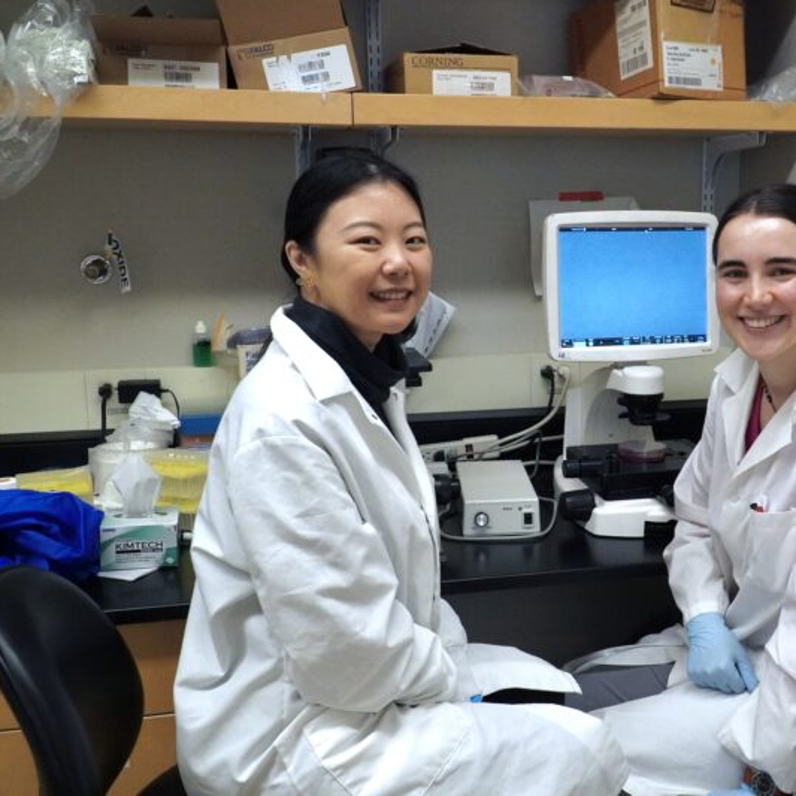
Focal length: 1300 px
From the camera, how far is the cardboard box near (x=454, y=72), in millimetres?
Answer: Roughly 2076 millimetres.
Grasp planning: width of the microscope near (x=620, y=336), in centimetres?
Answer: Roughly 26.2 centimetres.
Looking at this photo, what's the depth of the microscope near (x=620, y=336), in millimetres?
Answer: Roughly 2086 millimetres.
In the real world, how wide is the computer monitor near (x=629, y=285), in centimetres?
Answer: Roughly 26.5 centimetres.
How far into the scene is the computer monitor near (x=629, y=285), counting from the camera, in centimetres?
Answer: Roughly 208.2 centimetres.
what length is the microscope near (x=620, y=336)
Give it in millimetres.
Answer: Roughly 516 millimetres.
